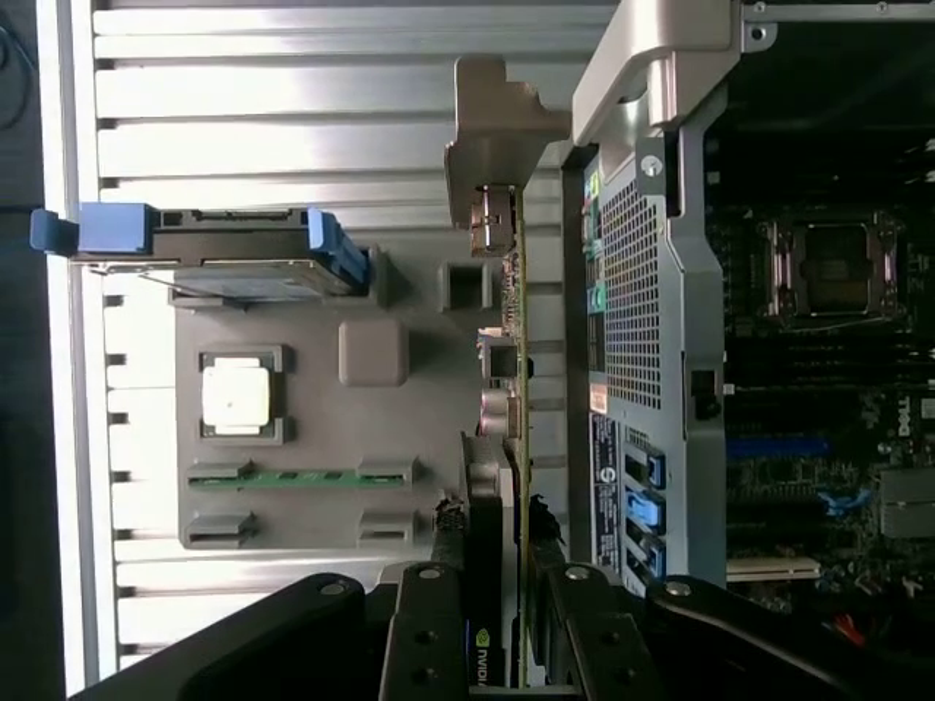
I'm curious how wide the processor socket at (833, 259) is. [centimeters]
8.6cm wide.
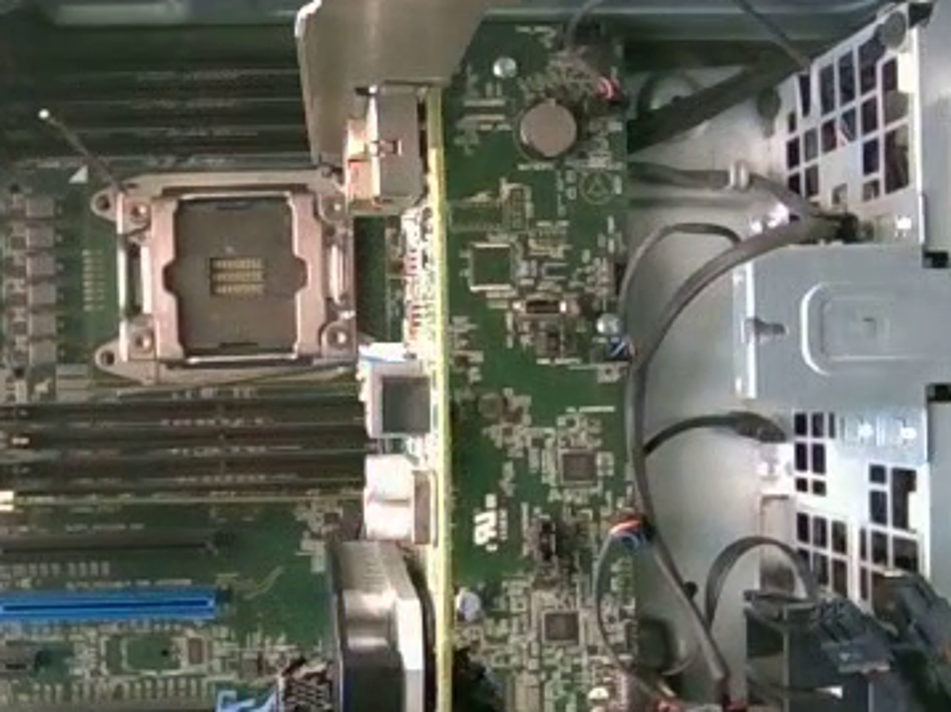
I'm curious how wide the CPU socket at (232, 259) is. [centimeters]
8.3cm wide.
